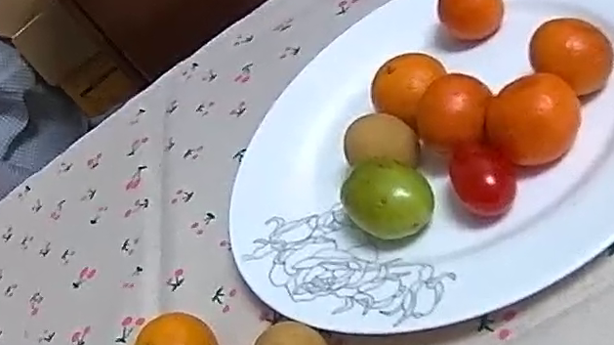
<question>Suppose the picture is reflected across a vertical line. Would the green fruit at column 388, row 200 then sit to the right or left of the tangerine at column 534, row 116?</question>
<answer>right</answer>
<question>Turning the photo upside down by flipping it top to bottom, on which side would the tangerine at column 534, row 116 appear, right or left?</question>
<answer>right</answer>
